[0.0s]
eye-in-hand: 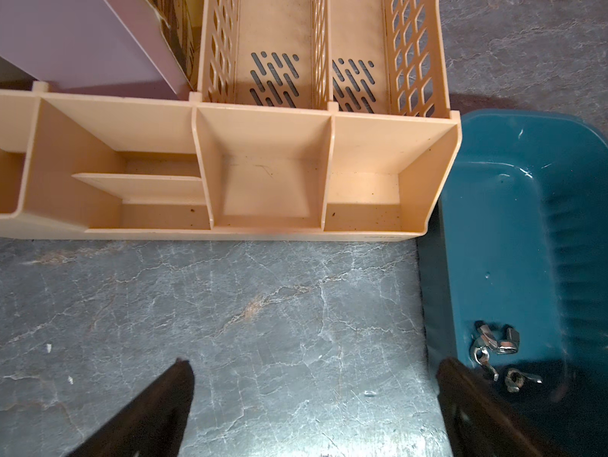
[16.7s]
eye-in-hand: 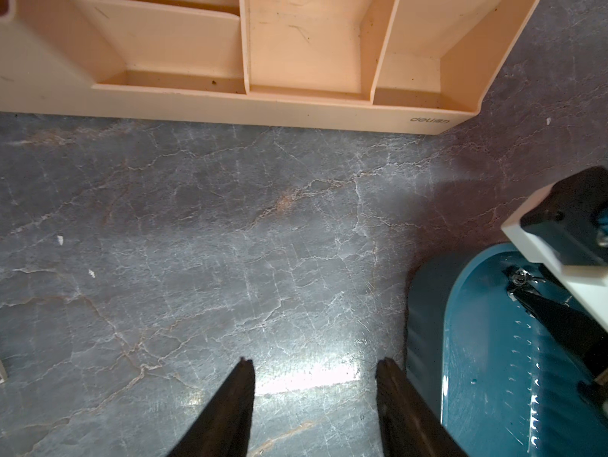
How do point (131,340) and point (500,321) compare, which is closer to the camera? Point (131,340).
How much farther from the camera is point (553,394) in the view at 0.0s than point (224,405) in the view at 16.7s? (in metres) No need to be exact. 0.15 metres.
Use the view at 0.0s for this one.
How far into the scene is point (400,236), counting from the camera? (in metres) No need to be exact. 0.20 metres.
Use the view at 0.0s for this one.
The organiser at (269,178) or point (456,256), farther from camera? Point (456,256).
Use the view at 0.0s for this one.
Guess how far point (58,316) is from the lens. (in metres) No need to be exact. 0.21 metres.
